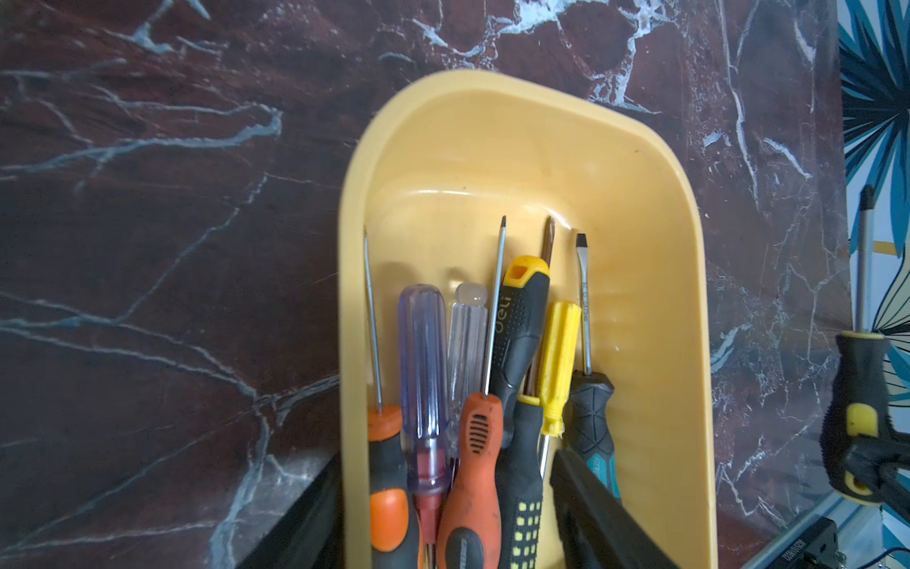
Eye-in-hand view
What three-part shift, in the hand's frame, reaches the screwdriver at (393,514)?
0.024m to the left, 0.043m down and 0.010m forward.
